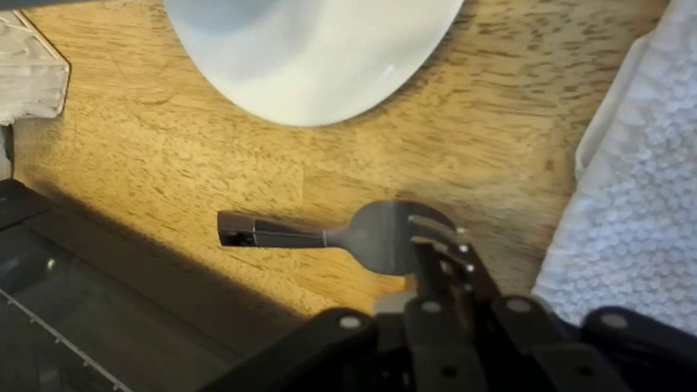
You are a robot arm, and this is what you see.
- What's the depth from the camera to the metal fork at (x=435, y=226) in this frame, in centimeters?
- 18.2 cm
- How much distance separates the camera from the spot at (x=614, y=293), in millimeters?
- 202 mm
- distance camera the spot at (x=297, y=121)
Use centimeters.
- 25.8 cm
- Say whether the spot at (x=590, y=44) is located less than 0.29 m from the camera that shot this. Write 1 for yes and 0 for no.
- 1
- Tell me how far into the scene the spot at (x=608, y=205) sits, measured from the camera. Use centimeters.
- 19.5 cm
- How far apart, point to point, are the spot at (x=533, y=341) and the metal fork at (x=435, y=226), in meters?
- 0.073 m
